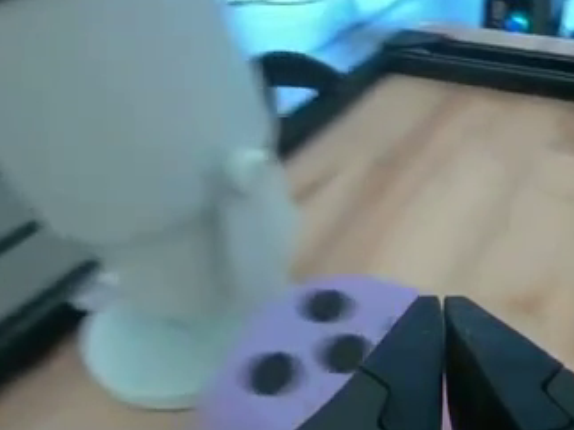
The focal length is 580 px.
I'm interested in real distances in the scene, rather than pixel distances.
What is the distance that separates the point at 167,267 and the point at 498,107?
37.9cm

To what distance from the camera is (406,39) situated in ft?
2.026

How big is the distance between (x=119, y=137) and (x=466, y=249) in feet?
0.730

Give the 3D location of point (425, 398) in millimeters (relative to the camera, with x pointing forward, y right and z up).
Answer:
(65, 16, -21)

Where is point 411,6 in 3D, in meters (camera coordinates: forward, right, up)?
(3.587, 0.792, 1.331)

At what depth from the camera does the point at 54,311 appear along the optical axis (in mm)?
317

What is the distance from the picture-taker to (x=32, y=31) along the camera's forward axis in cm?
17.2

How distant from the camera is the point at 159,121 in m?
0.199

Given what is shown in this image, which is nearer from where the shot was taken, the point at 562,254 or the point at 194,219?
the point at 194,219

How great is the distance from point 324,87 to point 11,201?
6.106ft

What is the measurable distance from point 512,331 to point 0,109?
0.545 feet

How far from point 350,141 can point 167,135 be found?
28.9 centimetres

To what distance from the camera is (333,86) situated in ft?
1.702

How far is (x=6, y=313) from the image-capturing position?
0.321 metres

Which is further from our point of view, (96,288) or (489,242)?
(489,242)

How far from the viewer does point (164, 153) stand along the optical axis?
20.6 cm

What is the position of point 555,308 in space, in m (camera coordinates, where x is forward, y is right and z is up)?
(0.292, 0.145, -0.051)

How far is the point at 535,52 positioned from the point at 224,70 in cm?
46.4

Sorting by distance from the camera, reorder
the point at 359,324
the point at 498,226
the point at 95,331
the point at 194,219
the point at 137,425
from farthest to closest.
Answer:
the point at 498,226 → the point at 95,331 → the point at 137,425 → the point at 194,219 → the point at 359,324

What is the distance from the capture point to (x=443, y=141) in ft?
1.511

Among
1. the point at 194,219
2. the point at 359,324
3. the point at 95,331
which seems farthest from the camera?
the point at 95,331

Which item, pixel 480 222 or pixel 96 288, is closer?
pixel 96 288

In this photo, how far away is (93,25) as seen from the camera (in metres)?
0.176
